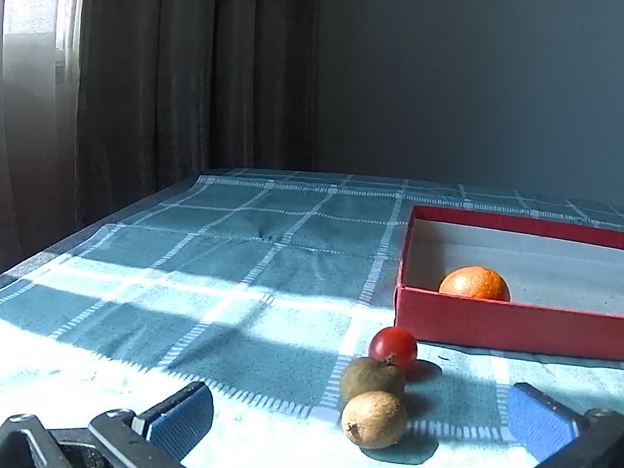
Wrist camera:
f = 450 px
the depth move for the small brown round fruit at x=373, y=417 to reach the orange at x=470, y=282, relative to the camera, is farther
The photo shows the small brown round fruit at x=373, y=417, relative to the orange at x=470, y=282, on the left.
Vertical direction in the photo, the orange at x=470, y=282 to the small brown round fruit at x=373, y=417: down.
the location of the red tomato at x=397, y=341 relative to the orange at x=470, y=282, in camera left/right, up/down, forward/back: 0.045 metres left, 0.030 metres down and 0.027 metres back
